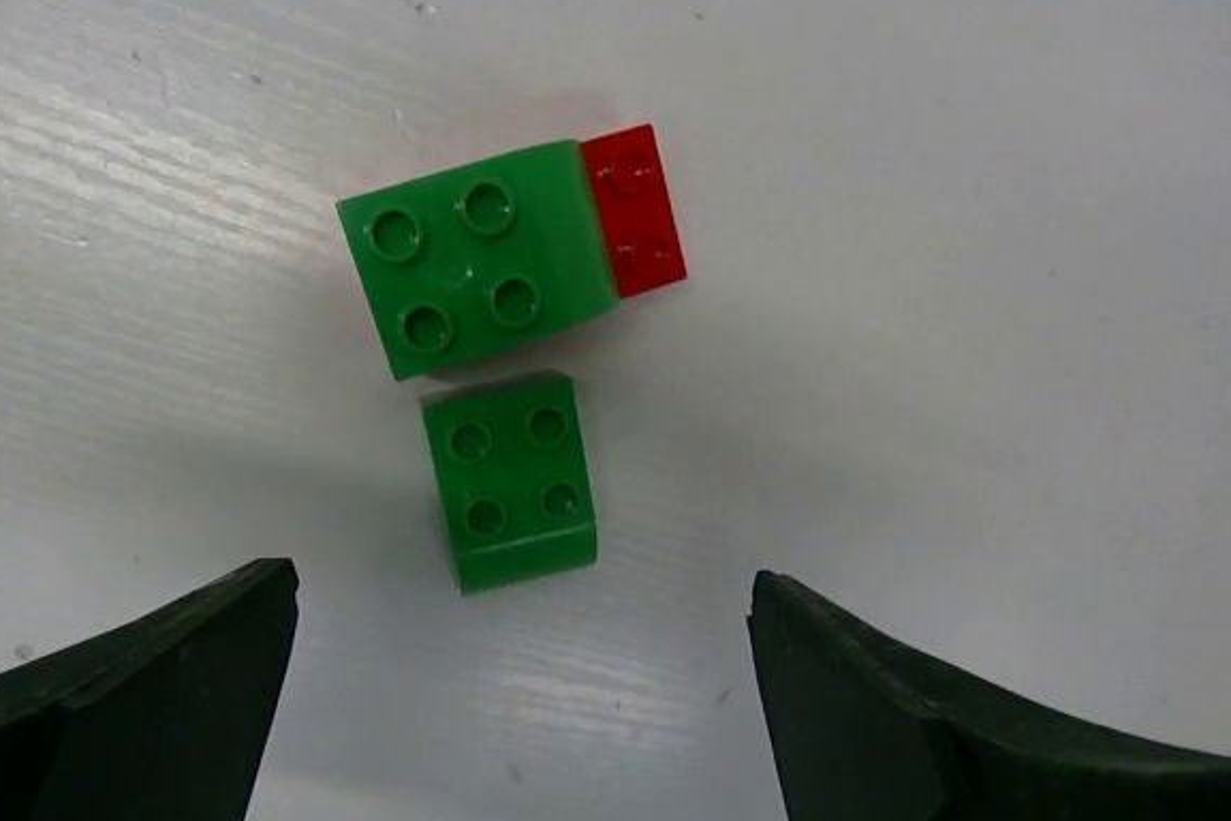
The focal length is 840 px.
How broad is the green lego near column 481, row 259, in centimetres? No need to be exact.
3 cm

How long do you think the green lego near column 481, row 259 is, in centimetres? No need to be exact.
4 cm

